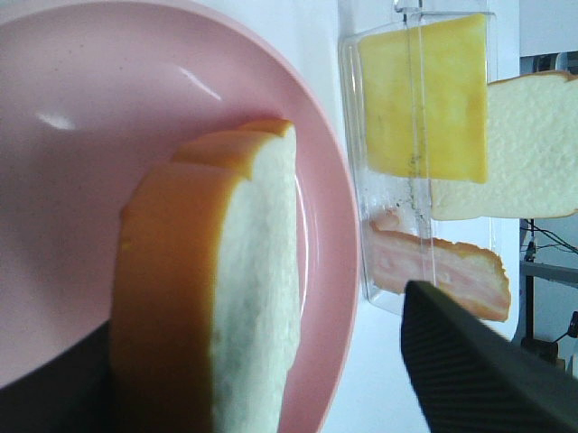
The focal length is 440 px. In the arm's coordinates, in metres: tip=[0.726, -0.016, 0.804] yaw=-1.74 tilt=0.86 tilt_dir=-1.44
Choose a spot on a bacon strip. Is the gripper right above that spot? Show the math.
Bacon strip: at (470, 274)
Where the gripper would land: (143, 262)
Offset right in the picture ≈ 0.157 m
Offset up in the picture ≈ -0.026 m
Picture right, in the arm's axes = (cos(yaw), sin(yaw)) = (cos(-1.74), sin(-1.74)) = (-0.168, -0.986)
Picture up, in the arm's axes = (-sin(yaw), cos(yaw)) = (0.986, -0.168)
Move = offset right · picture right + offset up · picture up = 0.157 · (-0.168, -0.986) + (-0.026) · (0.986, -0.168) = (-0.052, -0.150) m
Goal = tip + move = (0.726, -0.016) + (-0.052, -0.150) = (0.674, -0.166) m
Distance to move = √((-0.052)² + (-0.150)²) = 0.159 m
Lined up (within 0.02 m)? 0.159 ≥ 0.02, so no
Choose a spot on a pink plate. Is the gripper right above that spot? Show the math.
Pink plate: at (109, 81)
Where the gripper would land: (143, 262)
Offset right in the picture ≈ -0.011 m
Offset up in the picture ≈ 0.064 m
Picture right, in the arm's axes = (cos(yaw), sin(yaw)) = (cos(-1.74), sin(-1.74)) = (-0.168, -0.986)
Picture up, in the arm's axes = (-sin(yaw), cos(yaw)) = (0.986, -0.168)
Move = offset right · picture right + offset up · picture up = -0.011 · (-0.168, -0.986) + 0.064 · (0.986, -0.168) = (0.065, 0.000) m
Goal = tip + move = (0.726, -0.016) + (0.065, 0.000) = (0.791, -0.016) m
Distance to move = √(0.065² + 0.000²) = 0.065 m
Lined up (within 0.02 m)? 0.065 ≥ 0.02, so no
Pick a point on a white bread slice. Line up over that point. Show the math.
White bread slice: at (533, 112)
Where the gripper would land: (143, 262)
Offset right in the picture ≈ 0.255 m
Offset up in the picture ≈ 0.066 m
Picture right, in the arm's axes = (cos(yaw), sin(yaw)) = (cos(-1.74), sin(-1.74)) = (-0.168, -0.986)
Picture up, in the arm's axes = (-sin(yaw), cos(yaw)) = (0.986, -0.168)
Move = offset right · picture right + offset up · picture up = 0.255 · (-0.168, -0.986) + 0.066 · (0.986, -0.168) = (0.022, -0.263) m
Goal = tip + move = (0.726, -0.016) + (0.022, -0.263) = (0.748, -0.279) m
Distance to move = √(0.022² + (-0.263)²) = 0.264 m
Lined up to begin with (within 0.02 m)? 0.264 ≥ 0.02, so no
